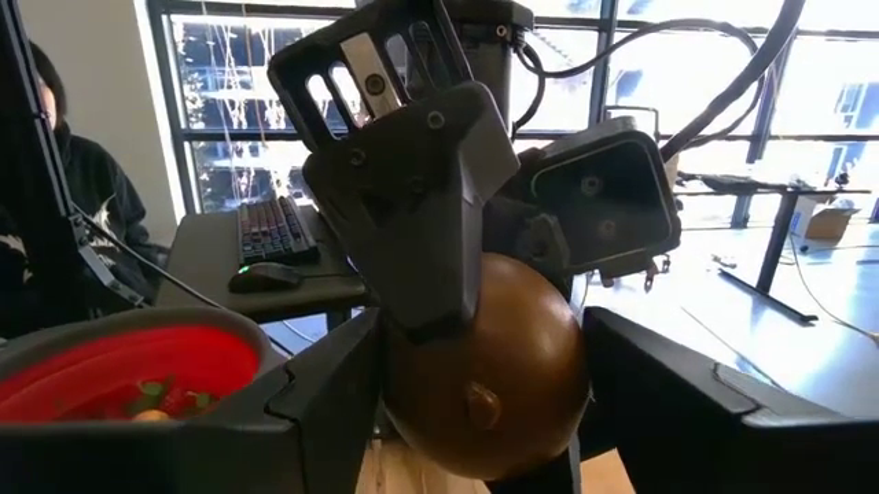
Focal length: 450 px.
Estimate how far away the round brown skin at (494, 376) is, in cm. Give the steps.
True size ≈ 4.5 cm
Edges: (412, 446), (571, 311)
Apparent size = √((571 - 412)² + (446 - 311)²) = 209 px
Distance = focal length · true size / apparent size = 450 · 4.5 / 209 = 9.7 cm
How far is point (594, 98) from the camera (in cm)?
341.4
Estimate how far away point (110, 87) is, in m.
2.706
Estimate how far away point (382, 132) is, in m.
0.120
